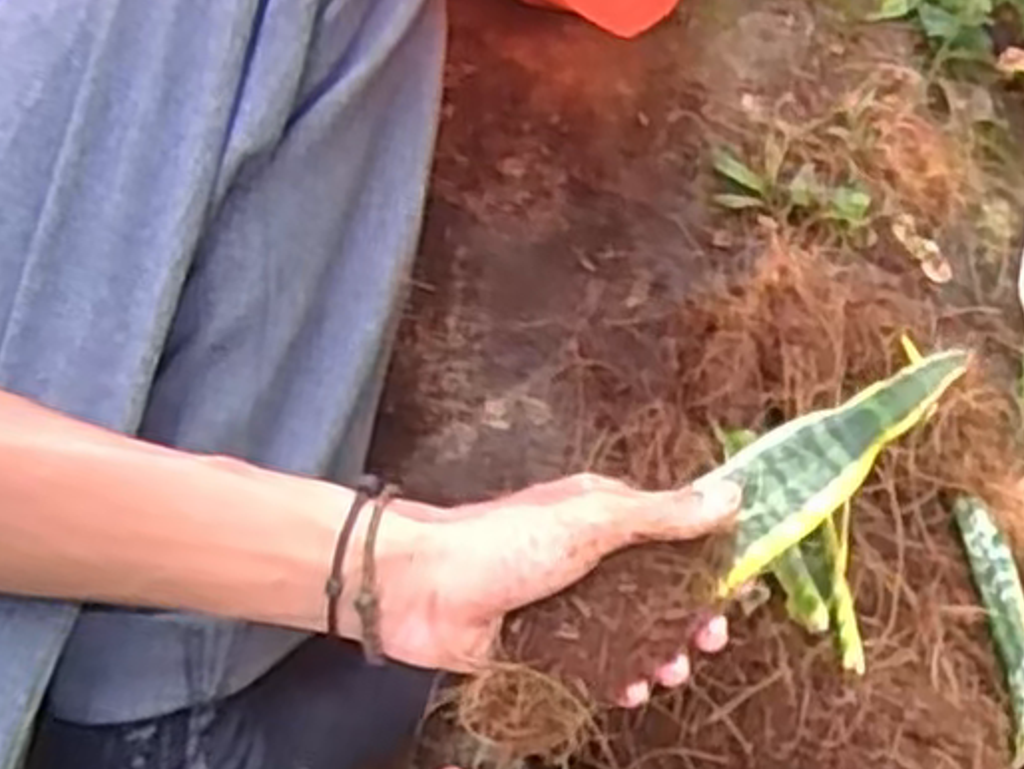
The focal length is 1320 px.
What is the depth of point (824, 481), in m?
0.486
